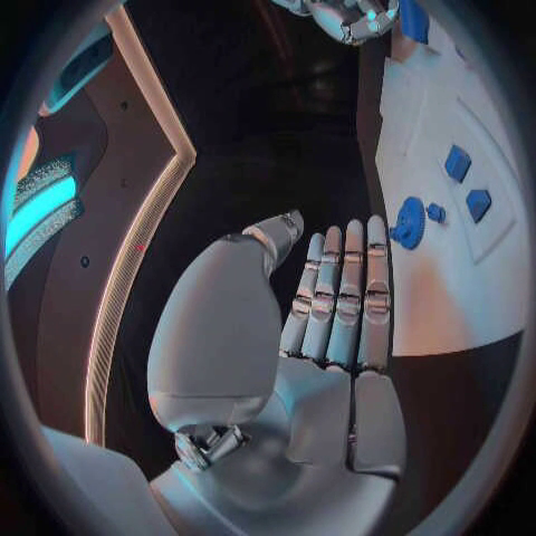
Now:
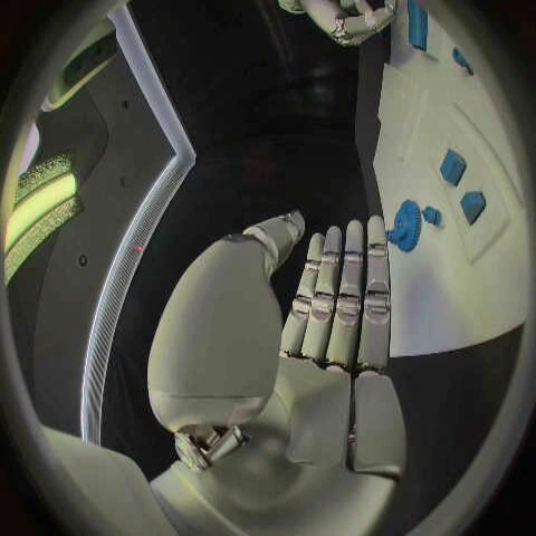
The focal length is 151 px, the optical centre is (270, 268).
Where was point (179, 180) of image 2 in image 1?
[179, 179]
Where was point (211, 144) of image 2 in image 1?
[211, 143]
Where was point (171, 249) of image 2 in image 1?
[172, 249]
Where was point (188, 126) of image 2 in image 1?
[188, 126]
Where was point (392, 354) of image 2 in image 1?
[394, 354]
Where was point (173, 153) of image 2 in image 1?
[173, 152]
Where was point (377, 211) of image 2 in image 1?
[379, 209]
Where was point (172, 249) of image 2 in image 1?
[173, 249]
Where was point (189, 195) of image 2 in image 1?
[189, 195]
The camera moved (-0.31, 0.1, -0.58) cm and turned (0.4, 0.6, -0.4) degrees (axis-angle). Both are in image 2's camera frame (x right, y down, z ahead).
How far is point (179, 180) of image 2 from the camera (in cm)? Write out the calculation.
Match in image 1: (179, 179)
Lens distortion: too large to triangulate
Depth by eye ≈ 133.0 cm
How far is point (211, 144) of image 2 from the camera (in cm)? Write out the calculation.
Match in image 1: (211, 143)
Lens distortion: too large to triangulate
Depth by eye ≈ 131.0 cm
